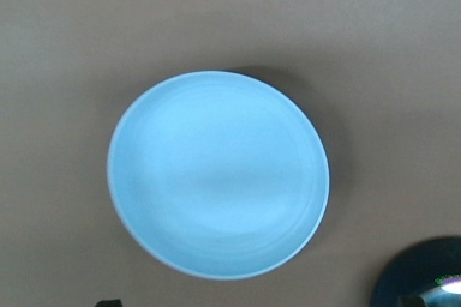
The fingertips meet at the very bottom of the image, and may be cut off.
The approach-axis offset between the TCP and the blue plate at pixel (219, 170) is 10.9in.
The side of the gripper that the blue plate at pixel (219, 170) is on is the left.
